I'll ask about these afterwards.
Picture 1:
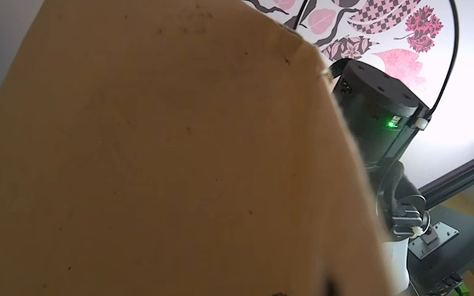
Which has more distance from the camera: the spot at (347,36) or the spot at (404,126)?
The spot at (347,36)
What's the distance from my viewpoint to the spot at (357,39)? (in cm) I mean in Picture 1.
57.3cm
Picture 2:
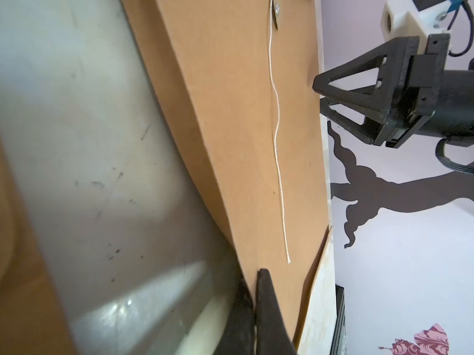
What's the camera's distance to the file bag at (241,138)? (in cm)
9.3cm
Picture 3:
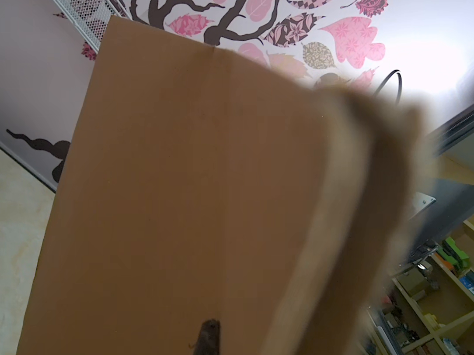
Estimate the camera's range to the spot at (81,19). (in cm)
52.1cm
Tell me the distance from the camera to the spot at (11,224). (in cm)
47.4cm
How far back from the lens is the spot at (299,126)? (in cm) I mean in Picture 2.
18.0cm
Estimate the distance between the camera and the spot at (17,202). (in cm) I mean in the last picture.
50.6cm
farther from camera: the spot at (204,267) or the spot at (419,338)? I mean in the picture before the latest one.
The spot at (419,338)
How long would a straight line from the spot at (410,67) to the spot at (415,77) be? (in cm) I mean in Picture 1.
2.4cm
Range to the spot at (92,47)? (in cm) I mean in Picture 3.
51.9cm
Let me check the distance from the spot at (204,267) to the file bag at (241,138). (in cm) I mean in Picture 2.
5.6cm
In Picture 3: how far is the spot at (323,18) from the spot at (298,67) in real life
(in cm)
9.5cm
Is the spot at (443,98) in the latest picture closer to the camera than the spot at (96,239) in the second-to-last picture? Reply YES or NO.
NO
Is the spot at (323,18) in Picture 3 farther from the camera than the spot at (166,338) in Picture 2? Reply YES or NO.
YES
